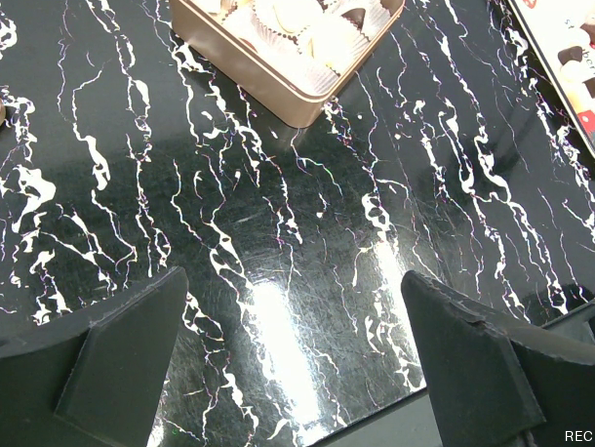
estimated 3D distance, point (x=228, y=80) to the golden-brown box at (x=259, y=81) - 4.6 centimetres.
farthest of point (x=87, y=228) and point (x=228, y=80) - Point (x=228, y=80).
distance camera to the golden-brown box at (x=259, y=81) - 36.8 centimetres.
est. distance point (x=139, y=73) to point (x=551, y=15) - 56.7 centimetres.
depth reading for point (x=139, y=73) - 37.2 centimetres.
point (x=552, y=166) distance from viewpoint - 48.3 centimetres.
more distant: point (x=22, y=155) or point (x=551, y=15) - Point (x=551, y=15).
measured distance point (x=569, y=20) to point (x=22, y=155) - 71.3 centimetres.
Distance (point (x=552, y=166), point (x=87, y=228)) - 53.9 centimetres.
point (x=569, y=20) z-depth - 55.2 centimetres.
